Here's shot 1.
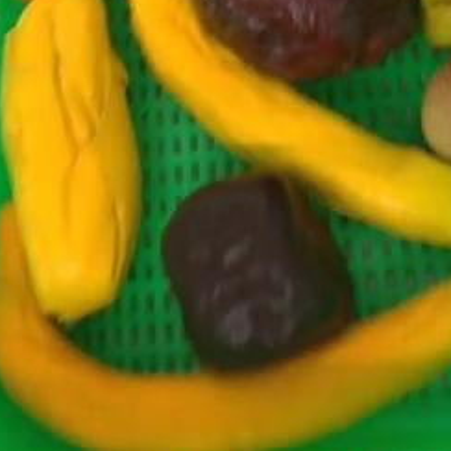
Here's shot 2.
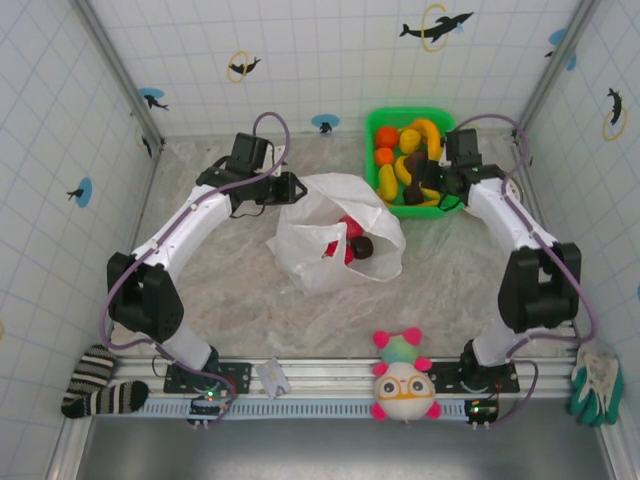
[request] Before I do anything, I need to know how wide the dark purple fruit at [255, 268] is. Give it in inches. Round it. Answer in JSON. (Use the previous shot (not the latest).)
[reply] {"value_in": 2}
